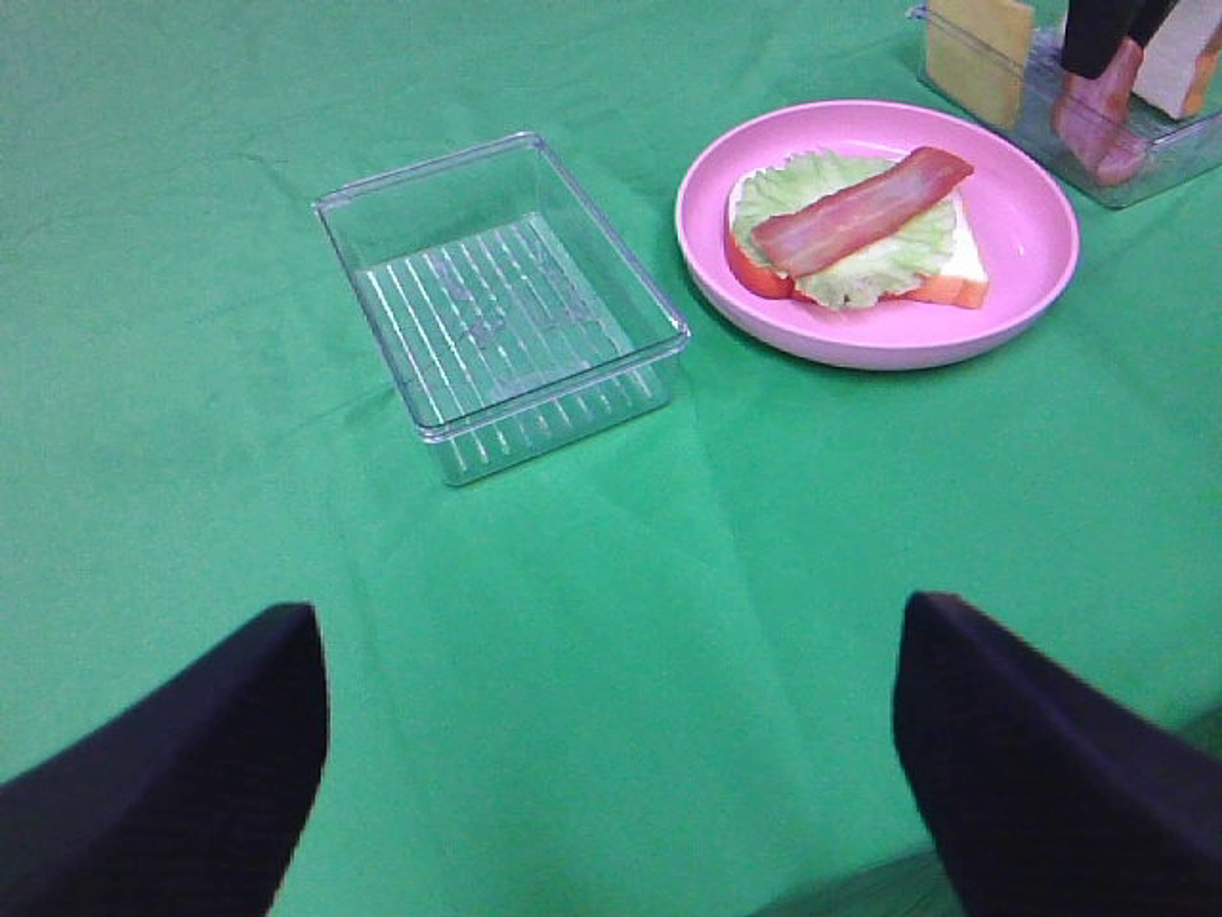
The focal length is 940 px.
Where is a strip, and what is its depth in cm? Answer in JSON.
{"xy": [804, 239], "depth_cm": 50.0}
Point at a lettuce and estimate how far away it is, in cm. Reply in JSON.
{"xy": [892, 266], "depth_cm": 49.2}
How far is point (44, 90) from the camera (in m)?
0.685
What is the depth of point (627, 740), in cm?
36.3
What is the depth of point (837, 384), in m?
0.474
